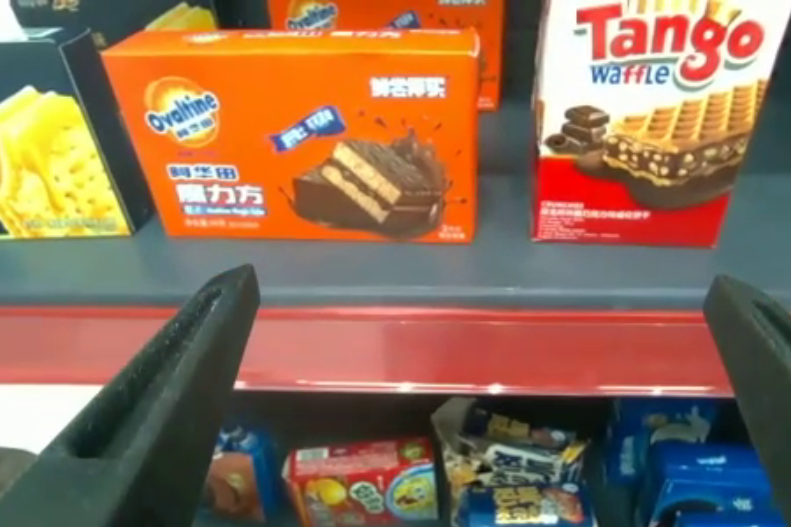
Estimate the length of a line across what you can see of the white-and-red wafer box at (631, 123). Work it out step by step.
True size ≈ 10.1 cm
Edge pixels: (535, 123), (754, 123)
Size in the image = 754 - 535 = 219 px
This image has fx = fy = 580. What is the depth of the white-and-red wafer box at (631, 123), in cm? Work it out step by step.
Depth = focal length · true size / size in the image = 580 · 10.1 / 219 = 26.7 cm
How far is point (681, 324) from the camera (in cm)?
27.0
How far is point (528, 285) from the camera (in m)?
0.285
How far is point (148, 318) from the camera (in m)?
0.296
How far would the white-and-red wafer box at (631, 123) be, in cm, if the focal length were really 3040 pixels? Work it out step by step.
Depth = focal length · true size / size in the image = 3040 · 10.1 / 219 = 140.2 cm
